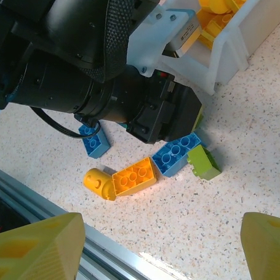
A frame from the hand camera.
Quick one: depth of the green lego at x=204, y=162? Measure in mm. 266 millimetres
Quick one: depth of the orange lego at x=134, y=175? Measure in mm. 329 millimetres
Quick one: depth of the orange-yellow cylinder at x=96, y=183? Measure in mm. 336 millimetres
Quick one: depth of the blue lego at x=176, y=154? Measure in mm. 297 millimetres
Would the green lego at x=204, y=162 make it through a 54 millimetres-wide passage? Yes
